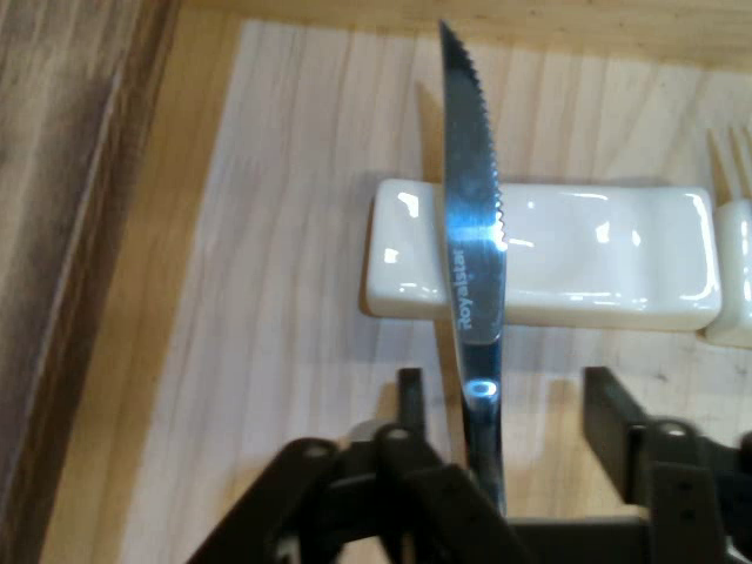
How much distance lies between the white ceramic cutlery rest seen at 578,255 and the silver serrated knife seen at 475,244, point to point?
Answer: 0.031 metres
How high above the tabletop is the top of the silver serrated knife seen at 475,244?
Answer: 0.023 metres
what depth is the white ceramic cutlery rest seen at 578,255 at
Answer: 0.216 metres
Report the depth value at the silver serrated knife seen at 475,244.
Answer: 0.217 metres
